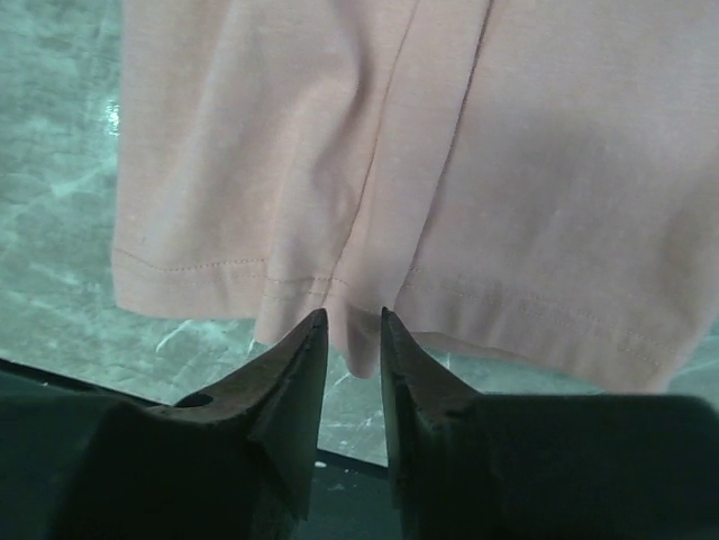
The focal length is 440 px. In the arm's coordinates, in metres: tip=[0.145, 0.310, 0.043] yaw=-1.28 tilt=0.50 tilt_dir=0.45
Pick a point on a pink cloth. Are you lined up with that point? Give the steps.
Pink cloth: at (492, 171)
Going straight down, the gripper lands at: (357, 304)
Offset right in the picture ≈ 0.045 m
Offset up in the picture ≈ 0.047 m
Picture right, in the arm's axes = (cos(yaw), sin(yaw)) = (cos(-1.28), sin(-1.28)) = (0.287, -0.958)
Picture up, in the arm's axes = (-sin(yaw), cos(yaw)) = (0.958, 0.287)
Move = offset right × picture right + offset up × picture up = 0.045 × (0.287, -0.958) + 0.047 × (0.958, 0.287) = (0.058, -0.030) m
Target = tip + move = (0.145, 0.310) + (0.058, -0.030) = (0.203, 0.280) m
Length of the move = √(0.058² + (-0.030)²) = 0.065 m
Lined up (within 0.02 m)? 0.065 ≥ 0.02, so no
